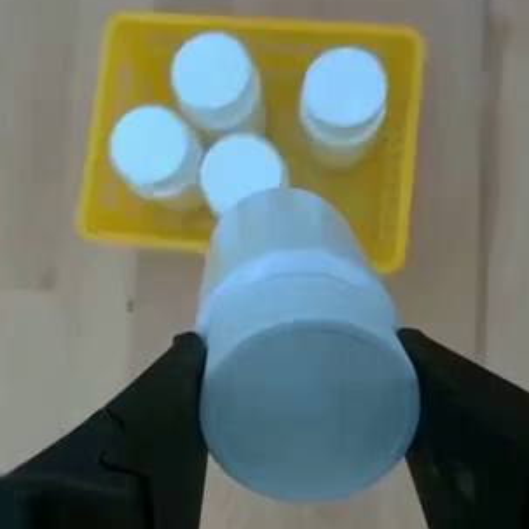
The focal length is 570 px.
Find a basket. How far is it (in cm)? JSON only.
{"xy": [367, 191], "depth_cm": 31.1}
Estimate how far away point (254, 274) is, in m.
0.10
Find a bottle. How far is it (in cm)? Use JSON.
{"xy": [344, 91], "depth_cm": 24.5}
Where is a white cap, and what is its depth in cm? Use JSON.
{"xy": [243, 168], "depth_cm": 24.8}
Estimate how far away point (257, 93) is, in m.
0.26
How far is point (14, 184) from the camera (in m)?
0.34
